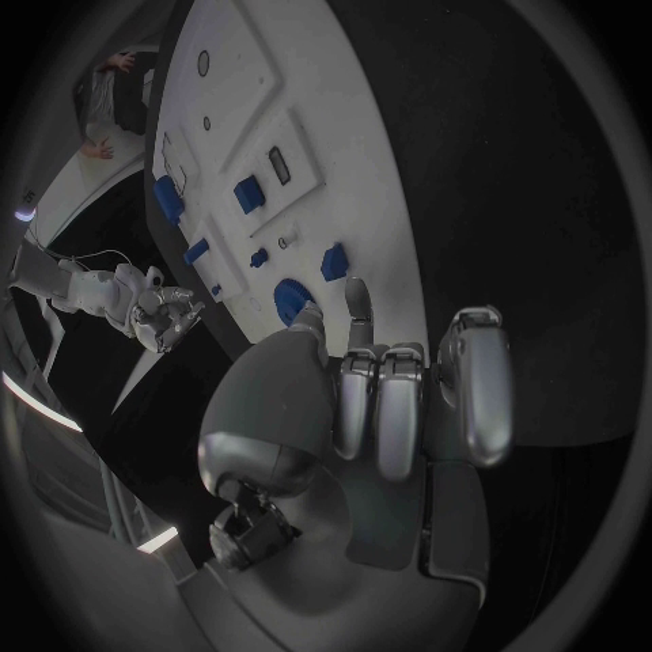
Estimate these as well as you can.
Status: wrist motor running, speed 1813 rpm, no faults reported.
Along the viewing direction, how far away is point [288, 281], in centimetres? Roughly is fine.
20 cm

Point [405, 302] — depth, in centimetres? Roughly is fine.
15 cm

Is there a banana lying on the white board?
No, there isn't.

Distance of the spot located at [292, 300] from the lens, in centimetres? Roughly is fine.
20 cm

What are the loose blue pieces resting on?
A pale board or tabletop.

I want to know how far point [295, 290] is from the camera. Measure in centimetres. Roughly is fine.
19 cm

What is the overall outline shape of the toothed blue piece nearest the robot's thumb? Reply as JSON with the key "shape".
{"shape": "round"}

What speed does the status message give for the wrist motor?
The wrist motor's speed is given as 1813 rpm.

